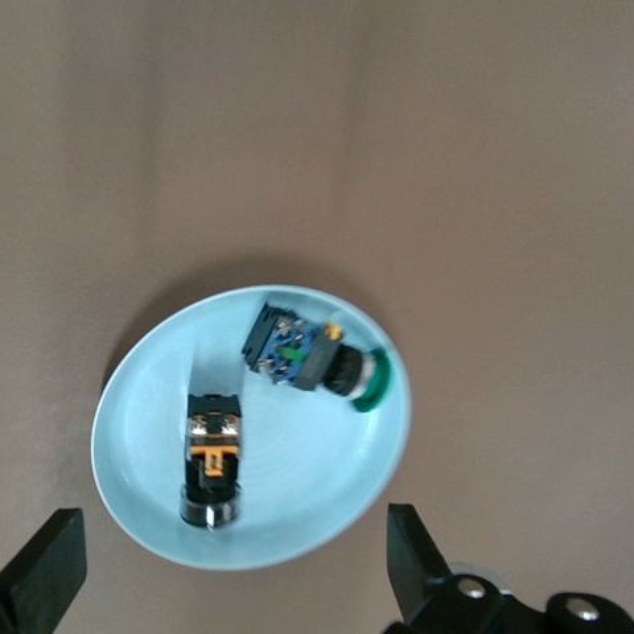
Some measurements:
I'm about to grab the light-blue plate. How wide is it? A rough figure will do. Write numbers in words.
Nineteen centimetres.

